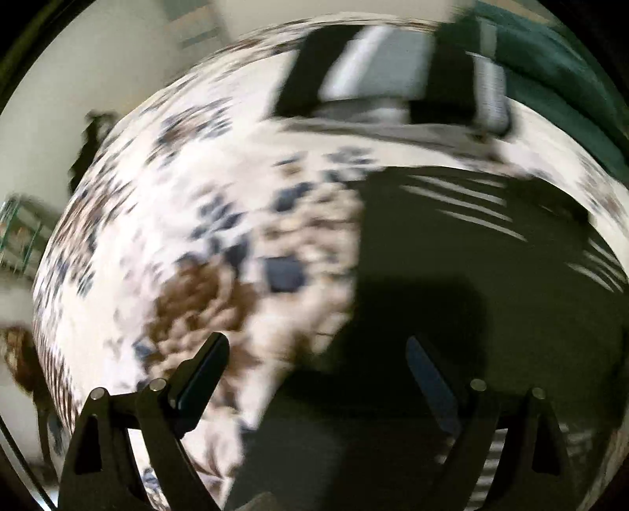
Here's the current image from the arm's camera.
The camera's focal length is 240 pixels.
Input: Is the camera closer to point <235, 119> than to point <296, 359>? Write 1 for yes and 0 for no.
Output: 0
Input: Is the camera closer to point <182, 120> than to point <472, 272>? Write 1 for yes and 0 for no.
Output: 0
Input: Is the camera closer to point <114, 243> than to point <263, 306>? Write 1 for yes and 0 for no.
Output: 0
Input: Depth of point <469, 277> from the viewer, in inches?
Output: 8.0 in.
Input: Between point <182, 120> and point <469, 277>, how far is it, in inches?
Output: 23.0 in.
